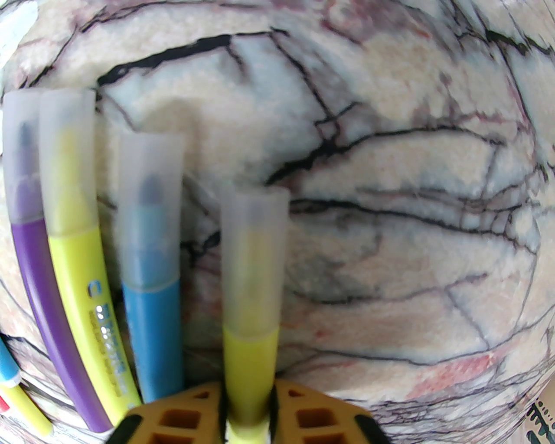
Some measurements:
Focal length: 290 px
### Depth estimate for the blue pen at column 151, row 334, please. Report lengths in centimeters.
Approx. 6.9 centimeters.

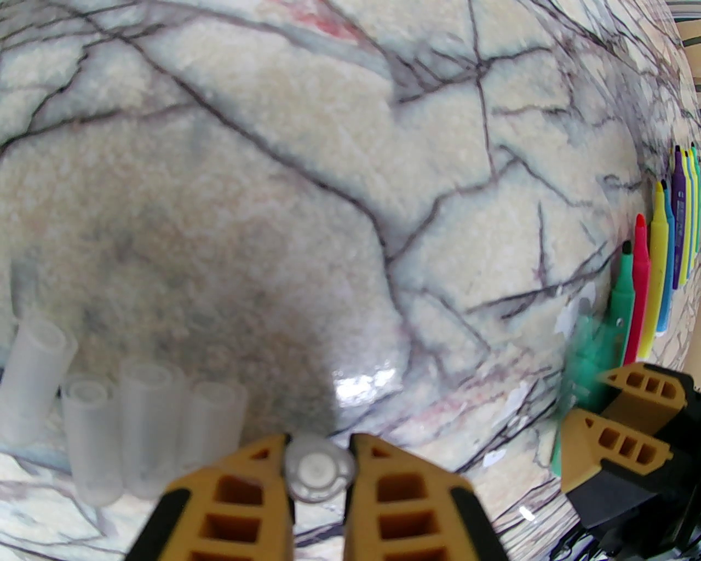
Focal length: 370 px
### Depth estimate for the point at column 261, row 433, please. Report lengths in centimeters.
Approx. 9.2 centimeters.

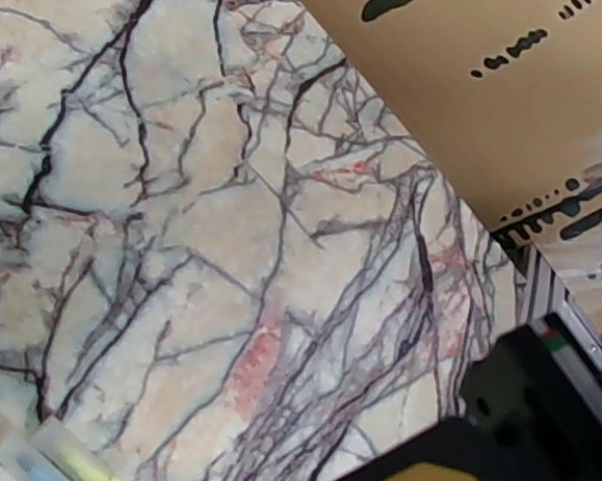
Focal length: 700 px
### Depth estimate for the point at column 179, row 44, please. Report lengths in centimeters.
Approx. 43.5 centimeters.

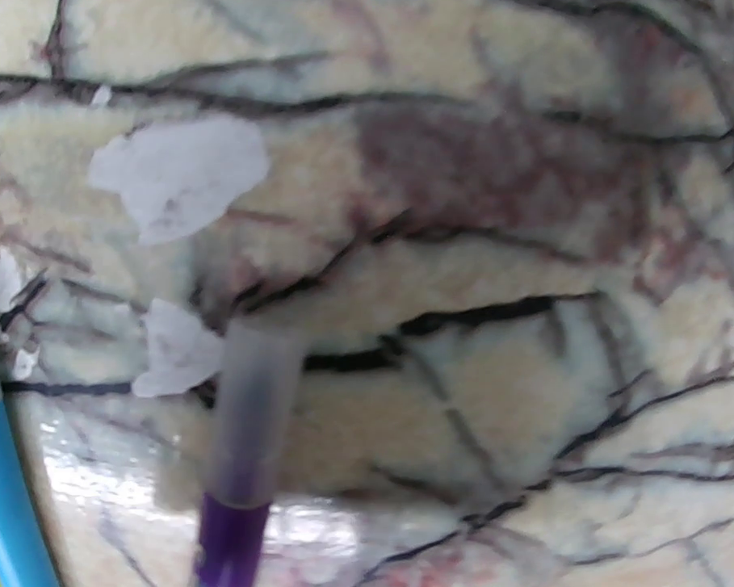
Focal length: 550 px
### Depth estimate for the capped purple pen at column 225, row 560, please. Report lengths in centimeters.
Approx. 10.3 centimeters.

